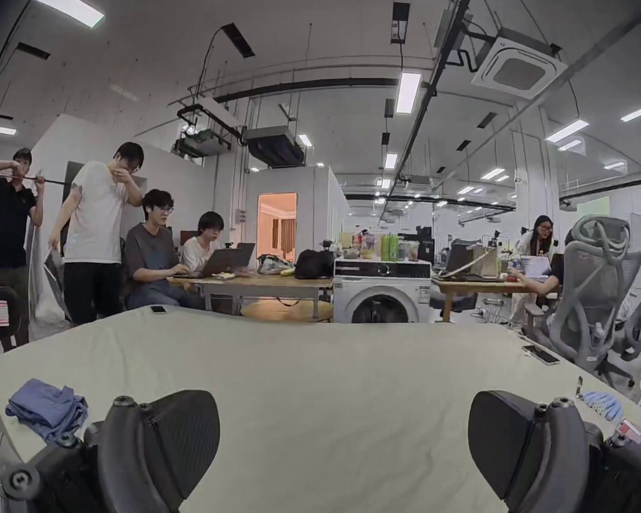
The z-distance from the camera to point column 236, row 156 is 6.05 m.
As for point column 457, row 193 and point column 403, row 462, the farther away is point column 457, row 193.
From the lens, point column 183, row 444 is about 0.06 m away.
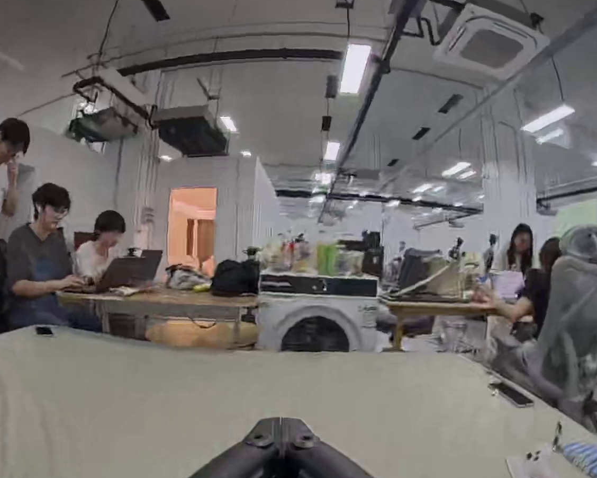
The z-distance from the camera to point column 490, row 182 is 5.90 m.
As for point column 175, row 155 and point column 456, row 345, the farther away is point column 175, row 155.
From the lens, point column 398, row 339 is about 1.43 m away.
